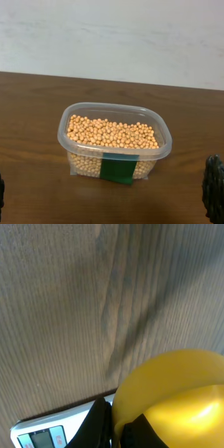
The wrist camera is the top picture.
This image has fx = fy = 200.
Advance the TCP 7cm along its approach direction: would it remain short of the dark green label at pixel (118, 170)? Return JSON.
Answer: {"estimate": true}
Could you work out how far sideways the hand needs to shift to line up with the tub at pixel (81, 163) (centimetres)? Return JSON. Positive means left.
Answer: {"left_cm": 2.3}
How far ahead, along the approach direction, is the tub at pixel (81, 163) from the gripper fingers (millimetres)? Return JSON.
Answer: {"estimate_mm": 149}
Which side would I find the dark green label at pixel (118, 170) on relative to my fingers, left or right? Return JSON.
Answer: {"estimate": "right"}
